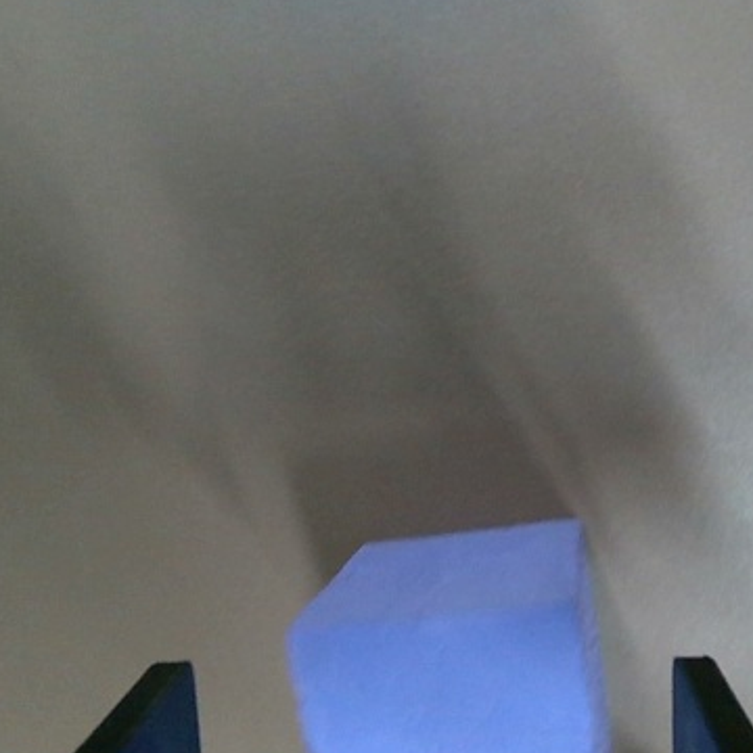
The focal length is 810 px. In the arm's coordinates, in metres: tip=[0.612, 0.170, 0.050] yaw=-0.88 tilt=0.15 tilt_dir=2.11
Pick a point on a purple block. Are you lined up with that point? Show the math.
Purple block: pixel (454, 699)
Spot straight below the gripper: (437, 672)
Offset right in the picture ≈ 0.005 m
Offset up in the picture ≈ 0.000 m
Picture right, in the arm's axes = (cos(yaw), sin(yaw)) = (cos(-0.88), sin(-0.88)) = (0.637, -0.771)
Picture up, in the arm's axes = (-sin(yaw), cos(yaw)) = (0.771, 0.637)
Move = offset right * picture right + offset up * picture up = 0.005 * (0.637, -0.771) + 0.000 * (0.771, 0.637) = (0.003, -0.004) m
New position = tip + move = (0.612, 0.170) + (0.003, -0.004) = (0.615, 0.166) m
Length of the move = sqrt(0.003^2 + (-0.004)^2) = 0.005 m
Lined up (within 0.02 m)? 0.005 < 0.02, so yes
